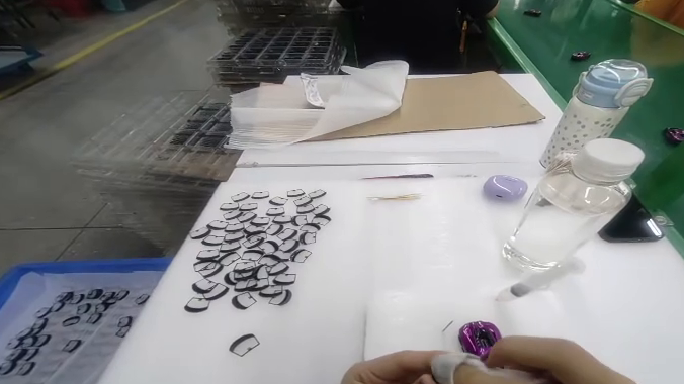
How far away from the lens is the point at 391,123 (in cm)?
64.4

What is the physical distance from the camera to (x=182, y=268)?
38.3cm

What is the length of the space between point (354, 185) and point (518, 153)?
293 millimetres

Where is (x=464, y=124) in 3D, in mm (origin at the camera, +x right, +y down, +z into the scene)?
(231, -168, 614)

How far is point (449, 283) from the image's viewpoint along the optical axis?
298 mm

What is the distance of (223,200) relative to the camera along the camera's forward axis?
0.48m

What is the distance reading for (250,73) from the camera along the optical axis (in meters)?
1.30

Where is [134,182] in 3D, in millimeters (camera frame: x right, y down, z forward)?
(-529, -17, 1021)

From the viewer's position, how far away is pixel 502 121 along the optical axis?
0.61 metres

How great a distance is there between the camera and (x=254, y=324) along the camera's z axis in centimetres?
30.4

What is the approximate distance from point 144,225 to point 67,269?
0.45 meters

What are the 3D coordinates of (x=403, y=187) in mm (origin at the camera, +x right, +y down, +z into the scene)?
(88, -9, 456)

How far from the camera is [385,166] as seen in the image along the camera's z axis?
52.3cm

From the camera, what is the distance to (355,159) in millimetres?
554
